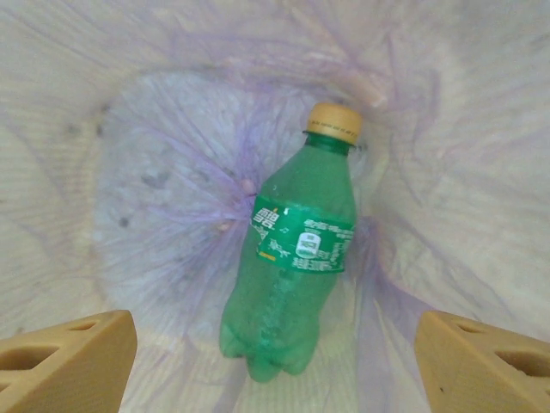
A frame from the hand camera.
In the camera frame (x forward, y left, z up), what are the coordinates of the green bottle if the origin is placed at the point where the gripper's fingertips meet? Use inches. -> 3.0, -0.4, -0.1
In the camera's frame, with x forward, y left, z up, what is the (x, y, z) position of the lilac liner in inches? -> 9.4, 3.2, -0.2
